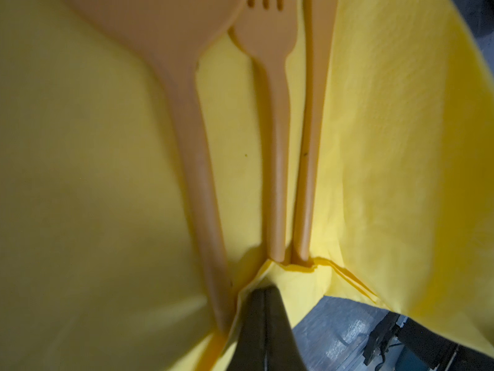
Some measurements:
To line up with the orange spoon at [168, 30], the gripper must shift left.
Measured along the approach axis, the fingertips are short of the fork at [264, 26] by 9 mm.
The distance from the camera to the orange spoon at [168, 30] is 46 mm.
To line the gripper up with the fork at [264, 26], it needs to move 2 mm to the right.
